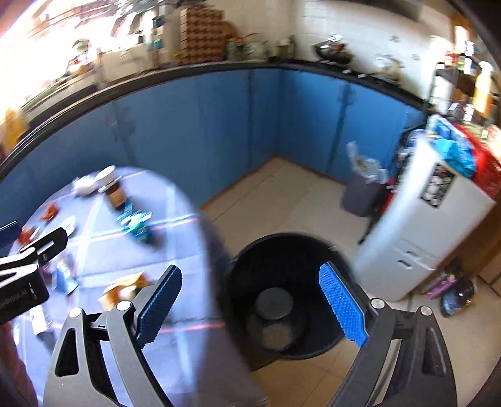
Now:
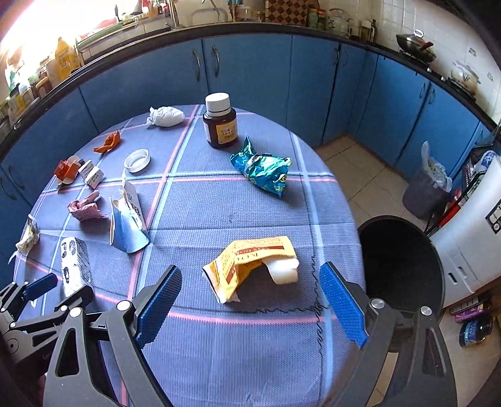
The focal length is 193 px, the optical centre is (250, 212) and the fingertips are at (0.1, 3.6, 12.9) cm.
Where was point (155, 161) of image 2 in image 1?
[79, 226]
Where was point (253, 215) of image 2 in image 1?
[129, 260]
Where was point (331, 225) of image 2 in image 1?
[184, 258]
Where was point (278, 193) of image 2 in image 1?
[144, 241]
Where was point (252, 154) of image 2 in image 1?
[131, 213]
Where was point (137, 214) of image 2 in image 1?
[66, 267]
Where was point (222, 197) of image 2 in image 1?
[114, 249]
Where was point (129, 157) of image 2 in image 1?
[64, 223]
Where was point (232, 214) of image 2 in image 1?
[118, 261]
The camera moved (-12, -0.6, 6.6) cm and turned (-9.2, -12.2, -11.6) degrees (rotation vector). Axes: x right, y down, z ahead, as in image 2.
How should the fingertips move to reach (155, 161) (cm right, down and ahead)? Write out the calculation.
Match in image 1: (79, 226)
Lens distortion: too large to triangulate
Estimated depth ≈ 24.3 cm
Right of the camera ≈ -13.5 cm
Down from the camera ≈ -7.2 cm
Offset = (right, down, depth) − fingertips = (-13.5, -7.2, 24.3) − (0.1, 3.6, 12.9) = (-13.6, -10.8, 11.4) cm
Between the fingers? no
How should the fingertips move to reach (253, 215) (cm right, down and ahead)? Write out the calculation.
Match in image 1: (129, 260)
Lens distortion: too large to triangulate
Estimated depth ≈ 18.7 cm
Right of the camera = (x − centre x) × depth / focal length = (253 − 250) × 18.7 / 193 = 0.3 cm
Down from the camera = (y − centre y) × depth / focal length = (215 − 212) × 18.7 / 193 = 0.3 cm
Offset = (right, down, depth) − fingertips = (0.3, 0.3, 18.7) − (0.1, 3.6, 12.9) = (0.2, -3.3, 5.8) cm
Between the fingers? no
